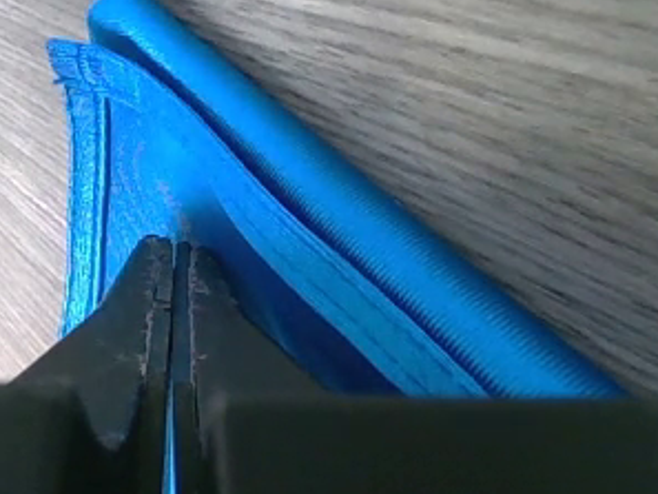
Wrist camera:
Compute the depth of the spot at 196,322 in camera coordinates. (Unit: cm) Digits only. 10.4
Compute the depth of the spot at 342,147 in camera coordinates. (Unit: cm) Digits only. 11.8
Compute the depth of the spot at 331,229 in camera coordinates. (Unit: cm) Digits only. 11.4
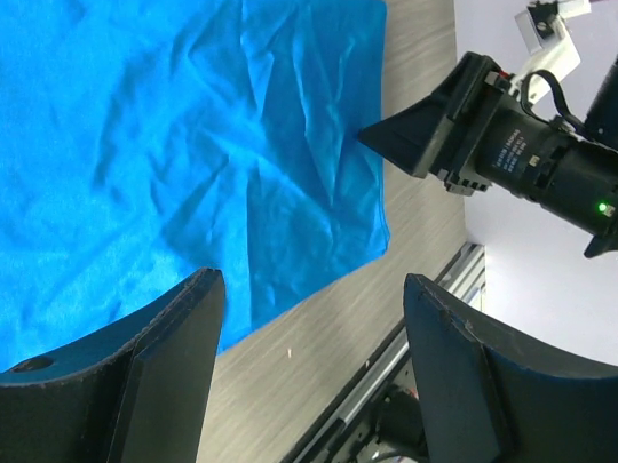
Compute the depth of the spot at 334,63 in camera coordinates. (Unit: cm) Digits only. 36.2
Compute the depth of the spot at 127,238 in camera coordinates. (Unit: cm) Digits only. 25.9
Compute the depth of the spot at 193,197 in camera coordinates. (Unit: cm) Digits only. 28.6
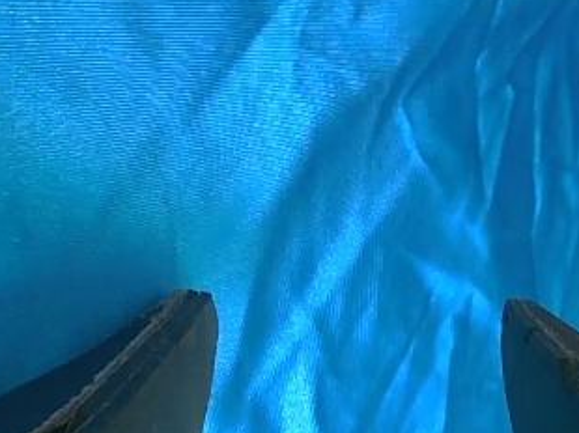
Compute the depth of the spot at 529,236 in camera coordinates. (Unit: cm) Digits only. 28.9
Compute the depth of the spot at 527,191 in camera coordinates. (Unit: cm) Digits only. 28.1
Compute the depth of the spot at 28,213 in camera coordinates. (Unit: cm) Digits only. 12.7
